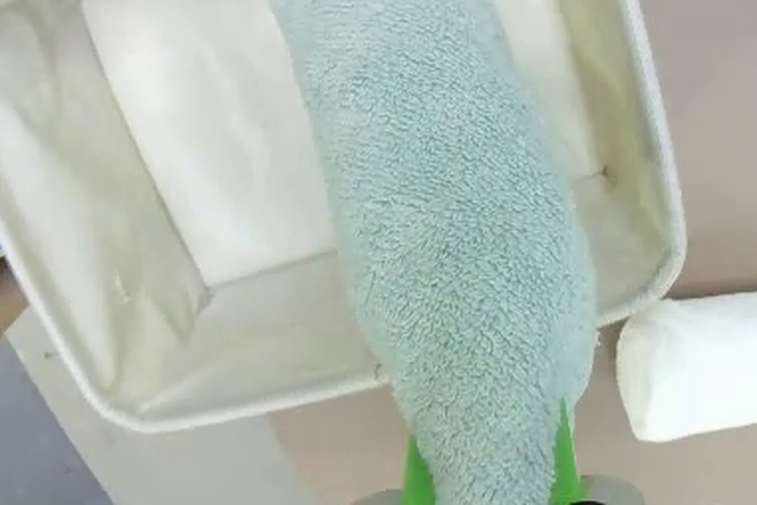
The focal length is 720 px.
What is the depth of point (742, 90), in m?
0.380
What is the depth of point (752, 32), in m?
0.366
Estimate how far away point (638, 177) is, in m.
0.317
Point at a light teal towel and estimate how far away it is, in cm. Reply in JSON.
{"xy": [467, 265], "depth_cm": 13.2}
